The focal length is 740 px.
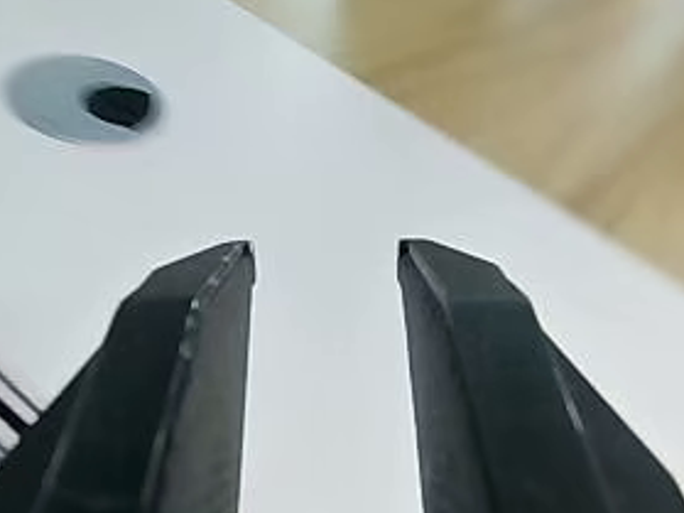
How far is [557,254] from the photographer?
329 millimetres

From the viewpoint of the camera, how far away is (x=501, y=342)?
70 millimetres

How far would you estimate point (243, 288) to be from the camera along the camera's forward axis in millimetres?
94

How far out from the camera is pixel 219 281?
0.263ft

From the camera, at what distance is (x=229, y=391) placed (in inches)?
3.24

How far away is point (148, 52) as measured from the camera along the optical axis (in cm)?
32.7

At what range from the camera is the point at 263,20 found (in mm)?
414

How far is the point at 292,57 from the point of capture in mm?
371

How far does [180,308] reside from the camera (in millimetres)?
74
